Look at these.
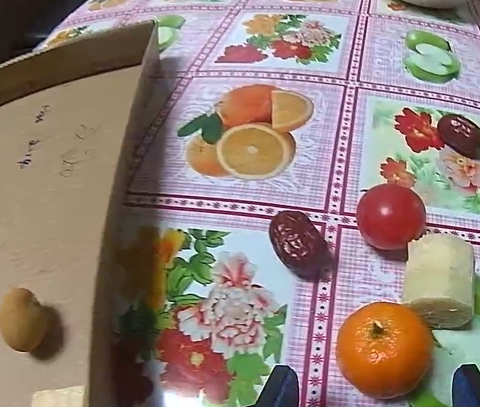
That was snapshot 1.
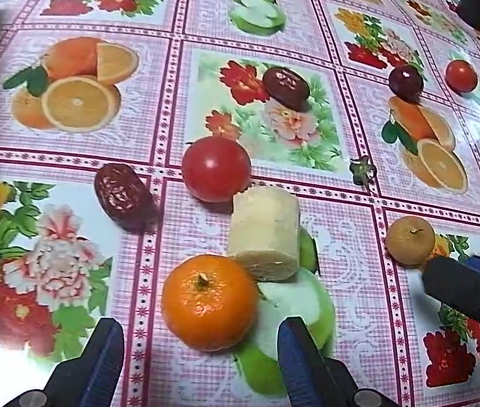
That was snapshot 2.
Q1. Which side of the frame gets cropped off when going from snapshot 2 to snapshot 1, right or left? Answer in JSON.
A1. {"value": "right"}

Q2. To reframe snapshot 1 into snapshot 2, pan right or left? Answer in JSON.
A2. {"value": "right"}

